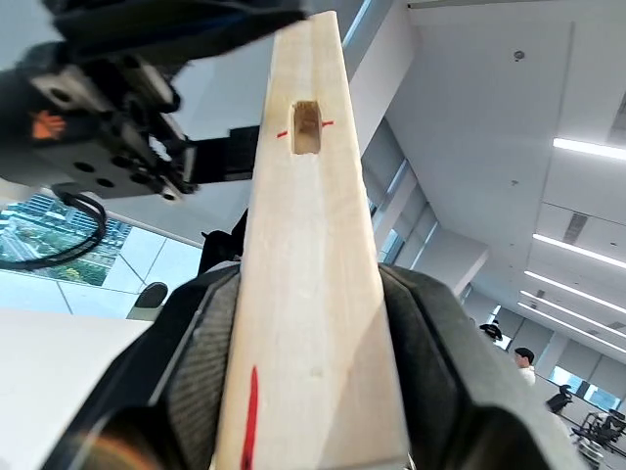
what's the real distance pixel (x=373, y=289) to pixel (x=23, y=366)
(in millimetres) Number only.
551
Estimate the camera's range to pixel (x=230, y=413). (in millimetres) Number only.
65
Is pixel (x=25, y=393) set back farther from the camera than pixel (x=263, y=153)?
yep
